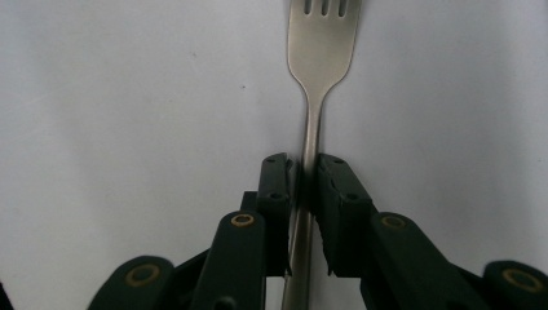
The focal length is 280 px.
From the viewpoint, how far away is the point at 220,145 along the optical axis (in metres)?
0.106

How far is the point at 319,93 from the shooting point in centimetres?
10.1

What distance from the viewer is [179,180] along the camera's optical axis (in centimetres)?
10.9

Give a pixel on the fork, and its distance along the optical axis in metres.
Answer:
[321,39], 0.086 metres

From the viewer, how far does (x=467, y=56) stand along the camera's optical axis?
9.8 cm

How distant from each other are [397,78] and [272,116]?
1.85 inches

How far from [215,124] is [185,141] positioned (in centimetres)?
1.3

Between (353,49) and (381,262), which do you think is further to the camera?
(353,49)

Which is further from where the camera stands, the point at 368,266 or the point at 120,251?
the point at 120,251

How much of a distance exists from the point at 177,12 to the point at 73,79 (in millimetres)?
47

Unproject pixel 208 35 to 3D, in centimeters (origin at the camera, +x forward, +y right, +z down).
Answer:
(10.0, -2.3, -4.3)

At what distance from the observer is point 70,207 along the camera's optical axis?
11.3cm

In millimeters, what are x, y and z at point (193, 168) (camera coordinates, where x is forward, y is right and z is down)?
(108, -31, 5)

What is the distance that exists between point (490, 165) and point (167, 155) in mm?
122

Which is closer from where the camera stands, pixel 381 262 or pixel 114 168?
pixel 381 262

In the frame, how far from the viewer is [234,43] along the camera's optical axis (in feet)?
0.328

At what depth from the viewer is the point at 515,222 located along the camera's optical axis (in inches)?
4.24

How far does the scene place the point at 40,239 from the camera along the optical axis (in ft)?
0.379
